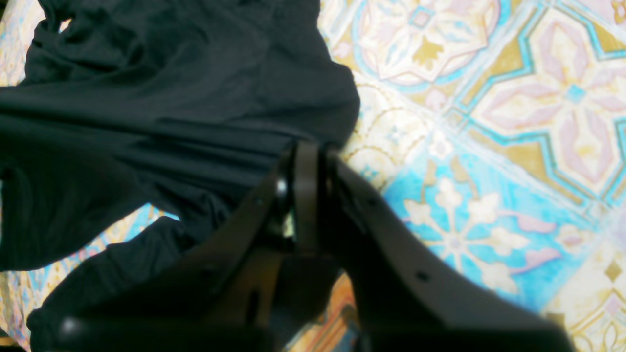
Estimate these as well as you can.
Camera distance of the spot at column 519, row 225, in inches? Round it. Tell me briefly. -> The spot at column 519, row 225 has a depth from the camera of 5 inches.
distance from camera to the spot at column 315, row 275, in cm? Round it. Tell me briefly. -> Looking through the camera, the spot at column 315, row 275 is about 15 centimeters away.
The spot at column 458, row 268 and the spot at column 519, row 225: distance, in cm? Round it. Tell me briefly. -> Straight-line distance, the spot at column 458, row 268 to the spot at column 519, row 225: 4 centimeters.
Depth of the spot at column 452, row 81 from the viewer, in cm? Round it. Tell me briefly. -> The depth of the spot at column 452, row 81 is 15 centimeters.
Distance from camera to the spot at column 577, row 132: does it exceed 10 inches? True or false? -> false
